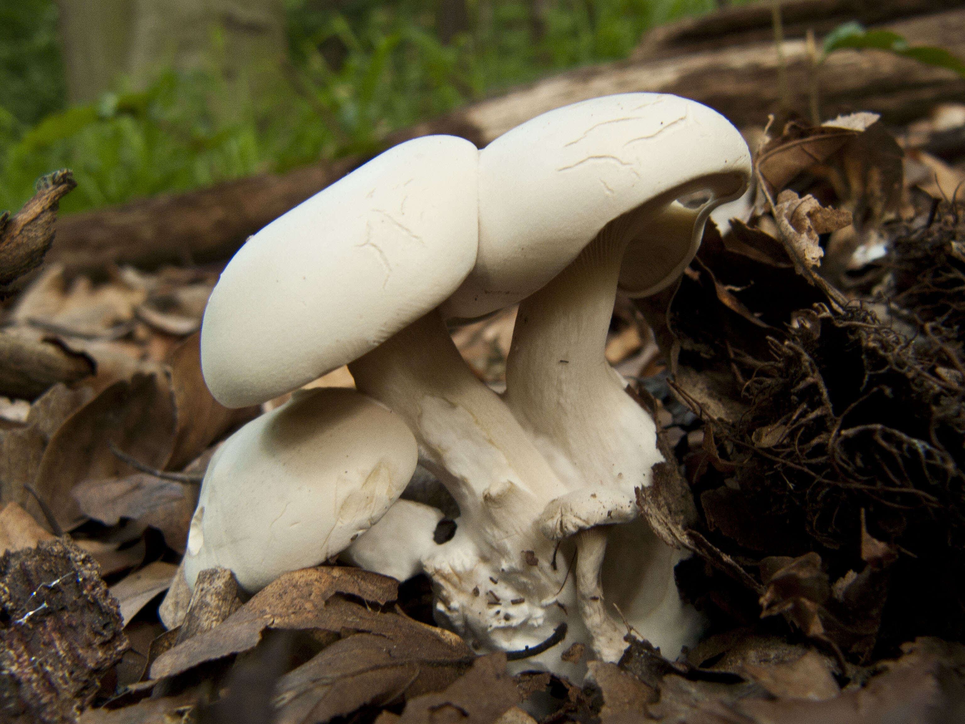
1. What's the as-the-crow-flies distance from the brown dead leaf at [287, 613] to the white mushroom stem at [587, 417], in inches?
3 inches
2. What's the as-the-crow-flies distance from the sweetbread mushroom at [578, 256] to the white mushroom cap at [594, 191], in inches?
1 inch
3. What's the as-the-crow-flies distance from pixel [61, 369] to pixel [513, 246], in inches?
7 inches
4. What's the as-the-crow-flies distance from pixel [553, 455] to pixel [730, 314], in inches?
2 inches
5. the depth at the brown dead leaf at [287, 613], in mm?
148 millimeters
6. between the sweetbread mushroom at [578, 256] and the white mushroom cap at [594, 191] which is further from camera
the sweetbread mushroom
